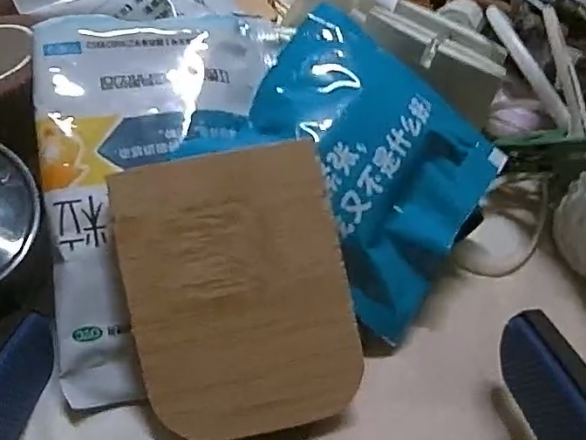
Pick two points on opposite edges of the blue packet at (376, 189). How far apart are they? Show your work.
Real span ≈ 6.0 cm
Opposite edges: (259, 88), (449, 251)
Span in pixels = sqrt((449 - 259)^2 + (251 - 88)^2) = 250 px
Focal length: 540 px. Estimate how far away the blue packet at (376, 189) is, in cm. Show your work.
Depth = focal length * real span / span in pixels = 540 * 6.0 / 250 = 13.0 cm
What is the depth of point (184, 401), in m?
0.091
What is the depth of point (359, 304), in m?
0.112
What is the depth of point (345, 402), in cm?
9.6
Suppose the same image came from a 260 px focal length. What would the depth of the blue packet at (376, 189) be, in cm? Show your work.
Depth = focal length * real span / span in pixels = 260 * 6.0 / 250 = 6.2 cm
